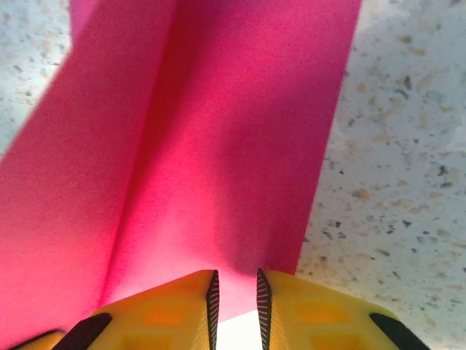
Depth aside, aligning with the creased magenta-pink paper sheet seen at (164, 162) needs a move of 2.5 cm left and 3.5 cm up.
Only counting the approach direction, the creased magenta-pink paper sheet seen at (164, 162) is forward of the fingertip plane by 1.9 cm.
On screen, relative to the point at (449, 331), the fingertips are higher.
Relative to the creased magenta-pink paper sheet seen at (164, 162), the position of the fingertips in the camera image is lower.
